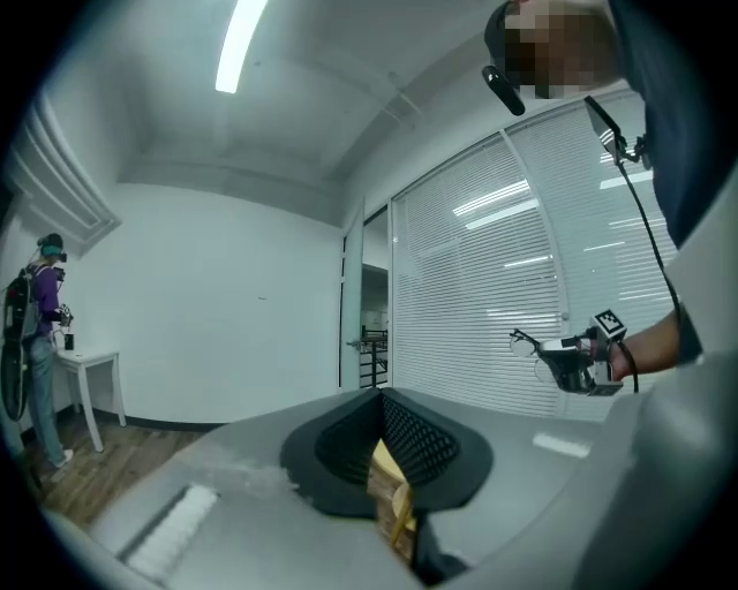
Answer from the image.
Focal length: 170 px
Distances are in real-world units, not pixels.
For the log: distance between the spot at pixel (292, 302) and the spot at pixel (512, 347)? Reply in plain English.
approx 75.9in

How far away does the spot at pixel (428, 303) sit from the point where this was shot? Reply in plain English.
Around 45.1in.

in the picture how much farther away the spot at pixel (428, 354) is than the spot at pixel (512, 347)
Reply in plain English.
15.0in.

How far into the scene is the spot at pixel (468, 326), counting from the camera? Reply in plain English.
Estimated at 35.8in.

